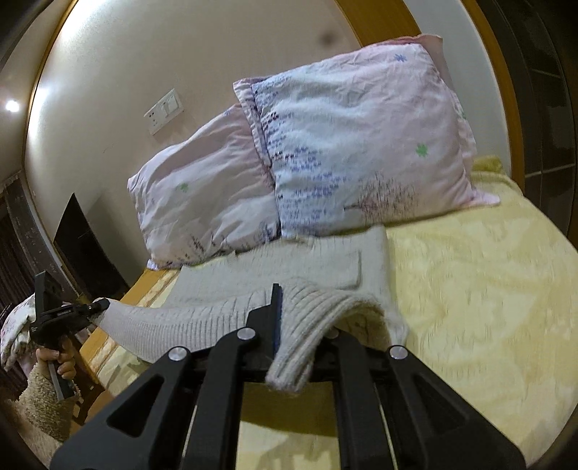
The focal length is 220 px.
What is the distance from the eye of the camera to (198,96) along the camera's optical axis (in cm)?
49.8

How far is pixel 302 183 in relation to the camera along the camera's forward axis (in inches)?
15.94

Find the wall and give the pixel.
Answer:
(181,46)

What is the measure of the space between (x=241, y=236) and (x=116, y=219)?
2.791ft

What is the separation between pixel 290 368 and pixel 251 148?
0.466 m

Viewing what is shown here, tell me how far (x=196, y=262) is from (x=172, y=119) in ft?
1.478

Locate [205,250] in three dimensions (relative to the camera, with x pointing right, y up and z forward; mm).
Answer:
(-219, -38, 561)

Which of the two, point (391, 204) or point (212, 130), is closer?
point (391, 204)

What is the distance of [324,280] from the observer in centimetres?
32.7

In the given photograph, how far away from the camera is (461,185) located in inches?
12.36

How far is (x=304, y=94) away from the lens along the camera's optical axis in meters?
0.370

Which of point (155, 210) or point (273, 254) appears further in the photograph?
point (155, 210)

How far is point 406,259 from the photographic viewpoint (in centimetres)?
29.4

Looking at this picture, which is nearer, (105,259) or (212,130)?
(212,130)

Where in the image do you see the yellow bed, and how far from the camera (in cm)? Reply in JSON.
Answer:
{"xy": [470, 274], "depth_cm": 21.1}

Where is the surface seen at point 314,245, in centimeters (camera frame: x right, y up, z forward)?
(5.2, -1.8, 41.8)

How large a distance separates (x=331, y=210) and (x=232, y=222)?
22.9cm

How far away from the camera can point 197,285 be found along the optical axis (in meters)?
0.465

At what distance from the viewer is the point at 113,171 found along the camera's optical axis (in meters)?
0.729
